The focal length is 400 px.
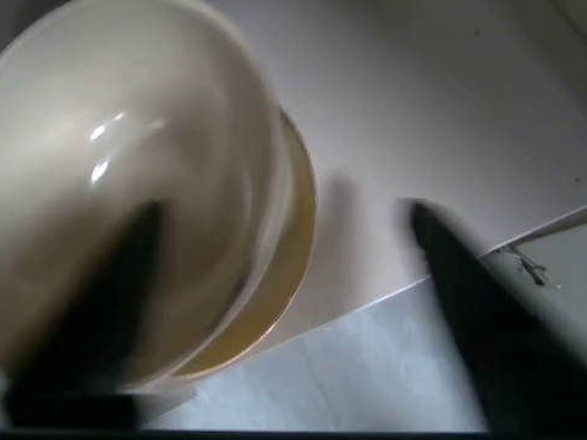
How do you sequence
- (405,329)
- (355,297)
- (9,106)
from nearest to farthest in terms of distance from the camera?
(9,106) < (355,297) < (405,329)

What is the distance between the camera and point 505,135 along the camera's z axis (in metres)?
0.174

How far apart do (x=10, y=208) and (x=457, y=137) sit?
181 mm

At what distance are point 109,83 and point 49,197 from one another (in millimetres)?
49

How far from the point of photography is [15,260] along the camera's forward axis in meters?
0.137

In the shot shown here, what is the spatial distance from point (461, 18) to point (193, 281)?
16.4 centimetres

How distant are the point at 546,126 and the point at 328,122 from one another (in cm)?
8.9

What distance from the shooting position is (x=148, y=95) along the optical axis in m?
0.138

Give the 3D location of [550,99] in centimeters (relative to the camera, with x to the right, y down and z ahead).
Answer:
(10.4, -4.9, 17.1)

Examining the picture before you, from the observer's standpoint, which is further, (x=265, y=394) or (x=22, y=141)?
(x=265, y=394)

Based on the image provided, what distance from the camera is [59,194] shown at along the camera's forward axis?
0.145 m

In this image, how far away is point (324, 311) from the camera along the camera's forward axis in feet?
0.601

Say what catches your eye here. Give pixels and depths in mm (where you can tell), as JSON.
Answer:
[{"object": "yellow-rimmed dish", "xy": [289, 256]}, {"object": "bowl", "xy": [100, 209], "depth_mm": 150}]

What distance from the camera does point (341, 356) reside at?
1.827 feet

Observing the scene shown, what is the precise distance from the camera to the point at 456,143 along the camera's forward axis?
0.179 m

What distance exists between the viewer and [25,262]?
0.456 feet

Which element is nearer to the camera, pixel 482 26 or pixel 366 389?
pixel 482 26

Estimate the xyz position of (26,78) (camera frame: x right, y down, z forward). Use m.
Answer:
(-0.090, -0.048, 0.126)
